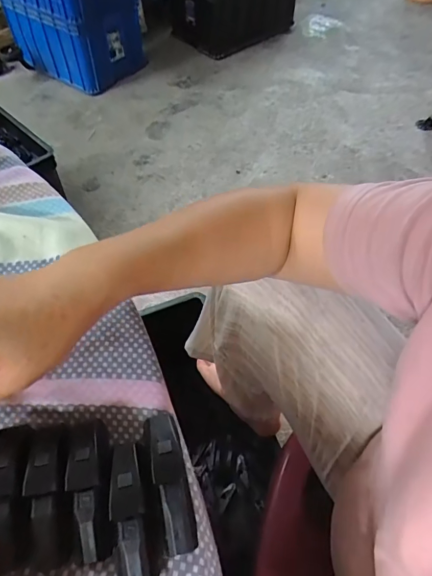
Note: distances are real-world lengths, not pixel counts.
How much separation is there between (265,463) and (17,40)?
253.0cm

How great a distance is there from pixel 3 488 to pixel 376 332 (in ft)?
1.12

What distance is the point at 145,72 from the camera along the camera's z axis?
7.072ft

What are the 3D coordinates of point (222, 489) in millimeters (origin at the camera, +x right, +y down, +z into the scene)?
(16, 466, 942)

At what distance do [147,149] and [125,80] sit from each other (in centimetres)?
58.8

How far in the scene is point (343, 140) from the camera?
1.84 metres

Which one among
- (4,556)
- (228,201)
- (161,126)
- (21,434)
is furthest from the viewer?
(161,126)

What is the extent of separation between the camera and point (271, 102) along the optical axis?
2052 mm

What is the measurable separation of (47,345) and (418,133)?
2.11 metres

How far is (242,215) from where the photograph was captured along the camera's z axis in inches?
12.43

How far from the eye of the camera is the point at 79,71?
209.7 cm

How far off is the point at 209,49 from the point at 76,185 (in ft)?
4.21

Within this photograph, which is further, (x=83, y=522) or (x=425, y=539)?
(x=425, y=539)

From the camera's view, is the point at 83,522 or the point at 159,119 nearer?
the point at 83,522

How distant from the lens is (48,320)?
0.713 feet

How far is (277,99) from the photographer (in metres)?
2.07

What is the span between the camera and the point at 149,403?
0.26 meters

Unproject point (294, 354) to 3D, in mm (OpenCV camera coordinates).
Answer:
(77, 65, 404)

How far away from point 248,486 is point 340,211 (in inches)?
32.84

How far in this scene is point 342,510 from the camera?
1.265 feet

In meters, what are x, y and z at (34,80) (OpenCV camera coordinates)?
(-0.959, -1.098, 2.149)

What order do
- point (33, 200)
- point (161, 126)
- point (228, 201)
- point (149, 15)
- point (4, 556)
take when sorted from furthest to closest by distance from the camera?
point (149, 15), point (161, 126), point (33, 200), point (228, 201), point (4, 556)

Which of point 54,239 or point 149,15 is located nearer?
point 54,239
